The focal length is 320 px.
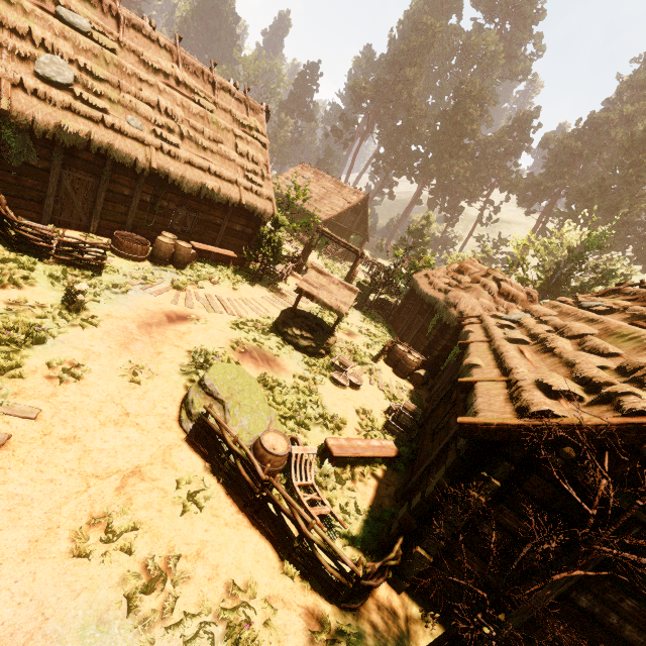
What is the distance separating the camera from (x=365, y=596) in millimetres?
5371

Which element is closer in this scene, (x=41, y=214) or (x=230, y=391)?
(x=230, y=391)

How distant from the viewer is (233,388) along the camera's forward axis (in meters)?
7.34

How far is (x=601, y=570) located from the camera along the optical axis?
4.83 m

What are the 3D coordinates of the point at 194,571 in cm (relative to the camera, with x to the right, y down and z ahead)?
(-187, 362, 470)

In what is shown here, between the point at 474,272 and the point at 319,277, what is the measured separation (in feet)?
35.9

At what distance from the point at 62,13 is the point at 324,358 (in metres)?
14.6

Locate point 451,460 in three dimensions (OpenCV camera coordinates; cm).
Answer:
(221, 237, 555)

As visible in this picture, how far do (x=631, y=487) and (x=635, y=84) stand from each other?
7663cm

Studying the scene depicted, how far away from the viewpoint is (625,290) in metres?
12.2

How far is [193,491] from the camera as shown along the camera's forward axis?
572 cm

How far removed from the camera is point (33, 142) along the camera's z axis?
1025 cm

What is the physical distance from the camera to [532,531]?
4793 mm

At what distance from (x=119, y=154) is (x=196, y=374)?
8.96 meters

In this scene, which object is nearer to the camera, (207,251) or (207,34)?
(207,251)

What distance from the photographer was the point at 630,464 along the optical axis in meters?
4.78

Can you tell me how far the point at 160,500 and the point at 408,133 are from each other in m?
68.7

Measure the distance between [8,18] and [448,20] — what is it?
87893mm

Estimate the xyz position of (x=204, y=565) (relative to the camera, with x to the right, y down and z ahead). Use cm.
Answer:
(-177, 362, 482)

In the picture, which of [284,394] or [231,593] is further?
[284,394]

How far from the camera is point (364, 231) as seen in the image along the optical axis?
4034cm

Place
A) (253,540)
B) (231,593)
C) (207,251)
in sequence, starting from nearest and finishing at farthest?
(231,593) < (253,540) < (207,251)

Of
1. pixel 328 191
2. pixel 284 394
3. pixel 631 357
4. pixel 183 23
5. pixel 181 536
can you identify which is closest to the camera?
pixel 181 536
